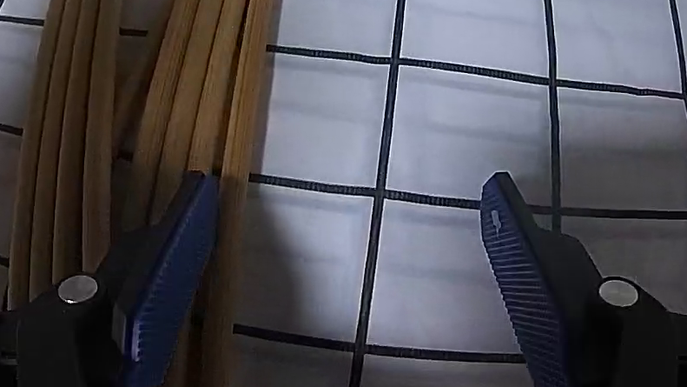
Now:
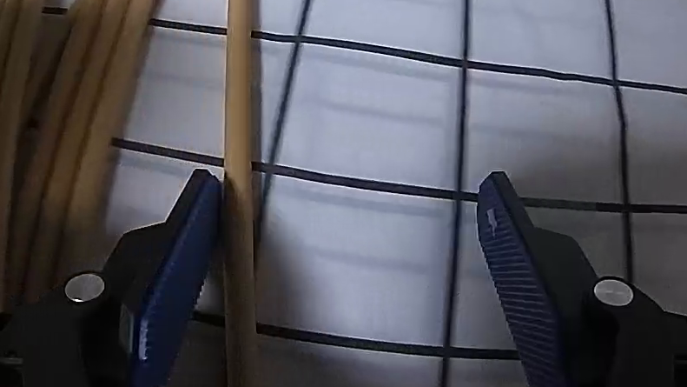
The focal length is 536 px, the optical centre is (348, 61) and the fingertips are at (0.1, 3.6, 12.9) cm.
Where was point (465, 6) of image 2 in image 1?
[546, 23]
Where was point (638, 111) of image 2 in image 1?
out of view
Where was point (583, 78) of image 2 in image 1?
[657, 93]
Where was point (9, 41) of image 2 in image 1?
[87, 64]
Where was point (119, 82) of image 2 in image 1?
[213, 108]
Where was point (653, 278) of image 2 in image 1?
out of view
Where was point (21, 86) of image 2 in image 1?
[107, 113]
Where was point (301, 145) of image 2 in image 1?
[410, 168]
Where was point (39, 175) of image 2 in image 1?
[138, 209]
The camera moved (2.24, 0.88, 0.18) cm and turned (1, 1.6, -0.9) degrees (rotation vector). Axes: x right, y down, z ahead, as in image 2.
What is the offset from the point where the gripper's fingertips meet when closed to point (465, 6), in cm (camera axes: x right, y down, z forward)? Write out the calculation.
Match in image 1: (546, 23)
Lens distortion: too large to triangulate
Depth by eye ~ 15.8 cm
Right of the camera = (x - centre x) * depth / focal length = (465 - 348) * 15.8 / 536 = 3.4 cm
Down from the camera = (y - centre y) * depth / focal length = (6 - 61) * 15.8 / 536 = -1.6 cm
Offset = (right, down, depth) - fingertips = (3.4, -1.6, 15.8) - (0.1, 3.6, 12.9) = (3.3, -5.2, 2.9) cm
Is that point where the fingertips would close? no
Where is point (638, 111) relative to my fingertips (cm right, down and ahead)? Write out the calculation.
Match in image 1: out of view, so can't triangulate
Depth by eye ~ 14.0 cm
Right of the camera ~ 8.5 cm
Down from the camera ~ 1.5 cm
Offset = (right, down, depth) - fingertips = (8.5, 1.5, 14.0) - (0.1, 3.6, 12.9) = (8.4, -2.1, 1.1) cm
Is that point where the fingertips would close? no
